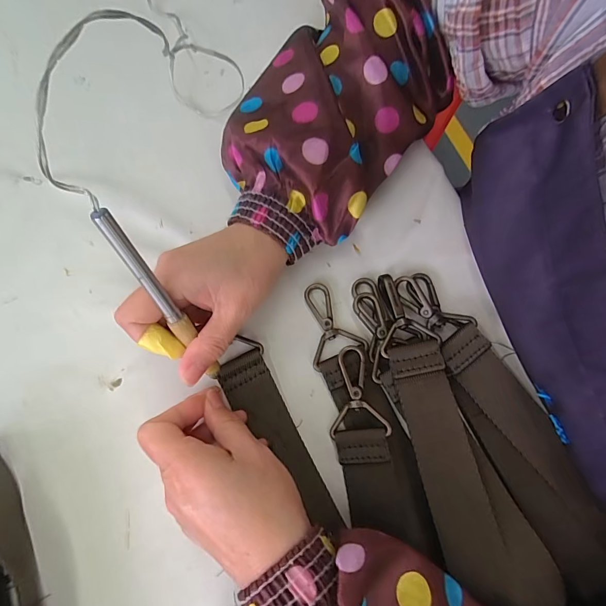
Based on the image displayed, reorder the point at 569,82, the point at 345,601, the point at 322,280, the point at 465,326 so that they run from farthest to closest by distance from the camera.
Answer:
the point at 322,280
the point at 465,326
the point at 569,82
the point at 345,601

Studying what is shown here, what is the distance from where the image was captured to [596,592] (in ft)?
0.73

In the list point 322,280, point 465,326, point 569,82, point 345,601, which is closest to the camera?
point 345,601

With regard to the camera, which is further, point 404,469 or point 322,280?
point 322,280

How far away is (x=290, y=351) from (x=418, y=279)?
113mm

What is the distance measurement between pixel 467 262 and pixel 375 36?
0.18 m

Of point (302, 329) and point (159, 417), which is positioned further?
point (302, 329)

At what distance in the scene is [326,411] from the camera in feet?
0.87

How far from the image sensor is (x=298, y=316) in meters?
0.28

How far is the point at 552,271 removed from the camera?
8.62 inches

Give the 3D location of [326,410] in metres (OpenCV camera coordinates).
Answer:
(0.017, 0.078, 0.266)

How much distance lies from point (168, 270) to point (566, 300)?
0.23 meters

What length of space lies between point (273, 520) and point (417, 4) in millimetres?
332

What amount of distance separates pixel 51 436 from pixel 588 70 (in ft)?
1.33

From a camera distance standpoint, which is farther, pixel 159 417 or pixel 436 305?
pixel 436 305

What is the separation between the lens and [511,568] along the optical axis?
0.21 m

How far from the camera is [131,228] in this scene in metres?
0.30

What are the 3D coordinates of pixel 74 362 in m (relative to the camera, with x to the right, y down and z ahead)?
(-0.170, 0.044, 0.274)

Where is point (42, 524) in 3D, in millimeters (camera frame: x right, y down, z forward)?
(-176, 150, 248)

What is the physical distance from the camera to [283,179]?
24.3 centimetres

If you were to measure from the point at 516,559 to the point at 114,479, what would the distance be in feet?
0.86

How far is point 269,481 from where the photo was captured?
0.20 m

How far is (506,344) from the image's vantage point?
10.73 inches
